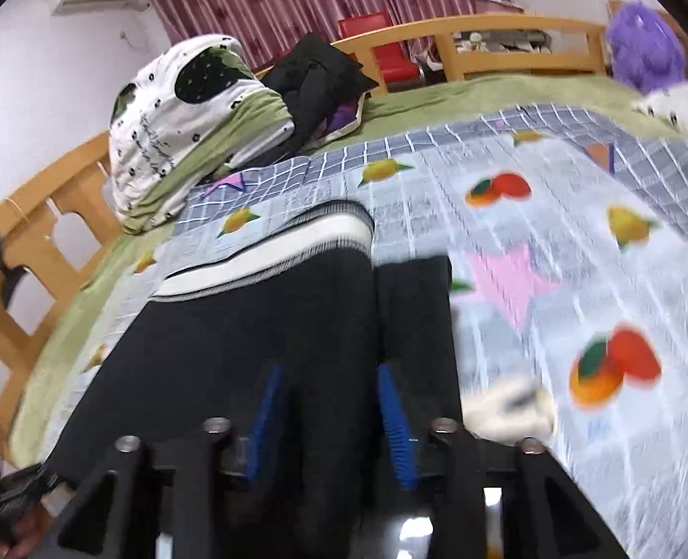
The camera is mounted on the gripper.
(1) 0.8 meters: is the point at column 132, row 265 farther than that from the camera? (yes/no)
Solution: No
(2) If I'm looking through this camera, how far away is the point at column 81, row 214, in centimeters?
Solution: Around 66.6 centimeters
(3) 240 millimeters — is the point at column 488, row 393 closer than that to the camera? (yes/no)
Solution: Yes
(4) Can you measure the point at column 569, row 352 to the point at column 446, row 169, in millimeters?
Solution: Around 293 millimeters
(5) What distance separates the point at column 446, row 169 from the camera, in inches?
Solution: Around 14.8 inches
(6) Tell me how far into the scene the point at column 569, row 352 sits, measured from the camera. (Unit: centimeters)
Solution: Around 15.8 centimeters
